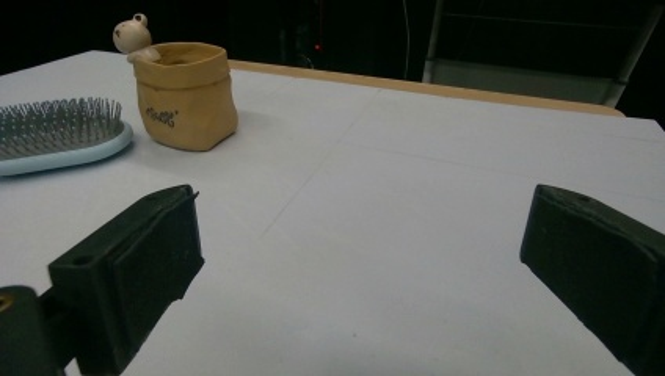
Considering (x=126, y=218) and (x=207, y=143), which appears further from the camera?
(x=207, y=143)

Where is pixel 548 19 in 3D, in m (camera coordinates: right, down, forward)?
(0.882, -0.687, 1.378)

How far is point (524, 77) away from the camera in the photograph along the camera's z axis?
151.3 cm

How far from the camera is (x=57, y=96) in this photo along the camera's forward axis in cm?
41.4

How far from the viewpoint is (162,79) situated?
0.26 m

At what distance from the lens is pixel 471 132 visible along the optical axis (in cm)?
32.9

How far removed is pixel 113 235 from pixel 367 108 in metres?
0.34

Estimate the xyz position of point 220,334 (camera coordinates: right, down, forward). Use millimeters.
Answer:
(-53, 70, 162)

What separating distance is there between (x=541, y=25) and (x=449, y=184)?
1526 mm

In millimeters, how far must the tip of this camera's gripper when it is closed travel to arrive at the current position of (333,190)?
143

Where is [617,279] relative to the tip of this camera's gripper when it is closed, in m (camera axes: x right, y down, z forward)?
(0.046, 0.011, -0.047)

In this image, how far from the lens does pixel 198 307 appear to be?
0.570ft

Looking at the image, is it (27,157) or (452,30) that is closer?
(27,157)

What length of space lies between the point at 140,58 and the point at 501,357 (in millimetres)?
311

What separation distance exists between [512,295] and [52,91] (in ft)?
1.78

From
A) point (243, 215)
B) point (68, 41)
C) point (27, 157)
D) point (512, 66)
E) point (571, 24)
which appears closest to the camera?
point (243, 215)

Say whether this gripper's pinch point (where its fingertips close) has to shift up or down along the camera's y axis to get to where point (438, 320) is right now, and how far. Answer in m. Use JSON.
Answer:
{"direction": "down", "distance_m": 0.059}

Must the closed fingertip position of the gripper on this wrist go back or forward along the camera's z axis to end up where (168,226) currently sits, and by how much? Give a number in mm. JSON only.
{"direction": "back", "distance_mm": 38}

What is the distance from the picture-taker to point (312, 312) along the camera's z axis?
0.17 m

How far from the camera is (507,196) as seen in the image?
247 millimetres

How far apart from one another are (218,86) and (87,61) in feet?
1.29

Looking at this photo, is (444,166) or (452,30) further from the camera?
(452,30)

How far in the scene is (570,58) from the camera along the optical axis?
1.41m

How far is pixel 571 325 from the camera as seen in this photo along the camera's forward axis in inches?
6.48

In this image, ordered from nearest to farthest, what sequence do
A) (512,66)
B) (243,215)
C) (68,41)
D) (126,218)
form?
1. (126,218)
2. (243,215)
3. (68,41)
4. (512,66)

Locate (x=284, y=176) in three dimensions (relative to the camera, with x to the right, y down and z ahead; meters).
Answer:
(-0.037, -0.009, 0.271)

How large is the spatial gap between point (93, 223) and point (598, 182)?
36.7 cm
